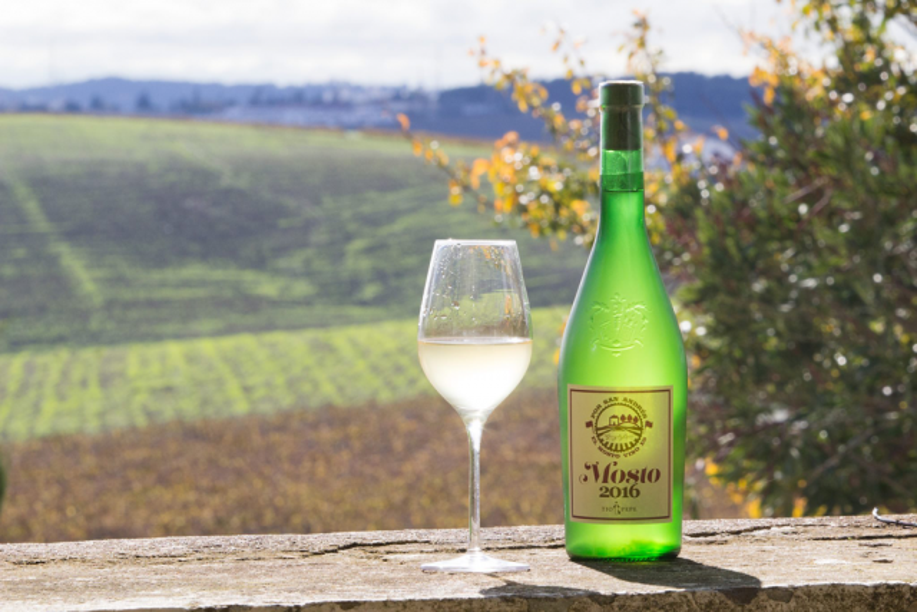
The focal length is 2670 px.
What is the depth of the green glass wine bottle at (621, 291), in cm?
175.0
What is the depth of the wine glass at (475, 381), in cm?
174.8
